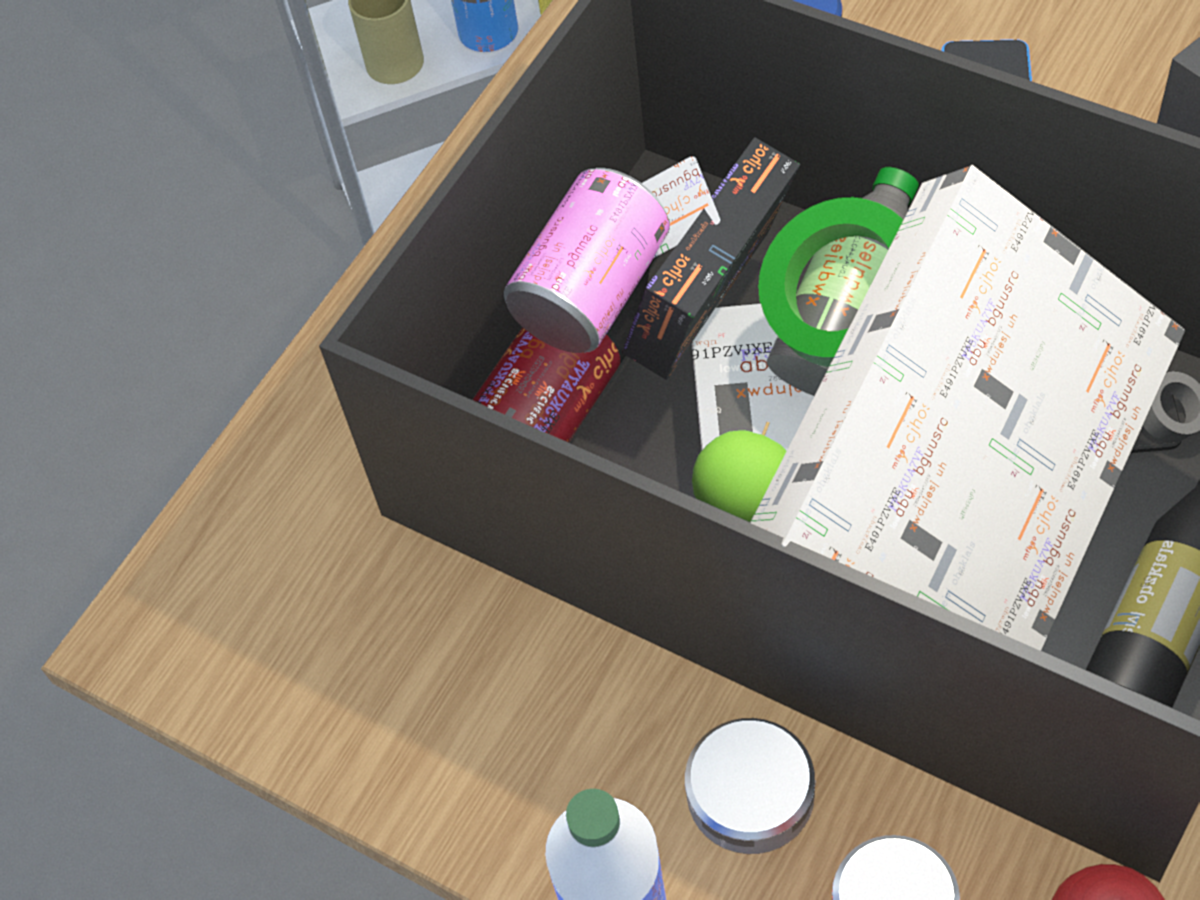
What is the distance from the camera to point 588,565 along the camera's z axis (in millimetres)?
1282

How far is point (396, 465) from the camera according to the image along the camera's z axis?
131.6 cm

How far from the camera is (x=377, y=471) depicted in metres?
1.343

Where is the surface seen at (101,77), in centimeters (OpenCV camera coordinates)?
(-72.8, -54.4, 277.7)

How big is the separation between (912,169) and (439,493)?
0.429 meters

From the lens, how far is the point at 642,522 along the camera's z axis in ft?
3.882

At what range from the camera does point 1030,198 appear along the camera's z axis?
1.371 m

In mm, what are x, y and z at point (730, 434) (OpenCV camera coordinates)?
(87, -10, 1267)

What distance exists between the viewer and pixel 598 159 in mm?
1489

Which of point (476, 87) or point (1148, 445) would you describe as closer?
point (1148, 445)

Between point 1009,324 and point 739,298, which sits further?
point 739,298

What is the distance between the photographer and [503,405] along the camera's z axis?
4.449 feet

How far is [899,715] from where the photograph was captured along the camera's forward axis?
1.216 metres

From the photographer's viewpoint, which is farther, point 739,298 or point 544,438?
point 739,298

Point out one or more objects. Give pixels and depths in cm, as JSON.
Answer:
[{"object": "bottle", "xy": [603, 851], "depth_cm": 107.9}]

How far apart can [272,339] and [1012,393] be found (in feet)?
4.871

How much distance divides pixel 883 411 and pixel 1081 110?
11.12 inches

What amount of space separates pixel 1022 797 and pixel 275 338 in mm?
1505
